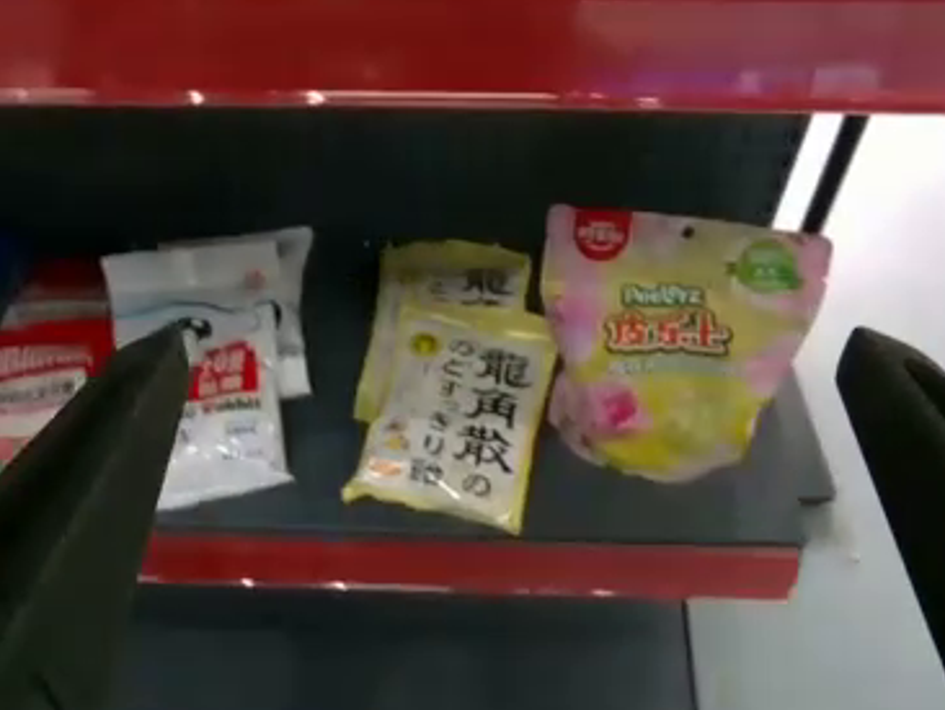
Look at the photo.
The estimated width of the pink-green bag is 15.7 centimeters.
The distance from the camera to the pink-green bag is 56.1 centimeters.
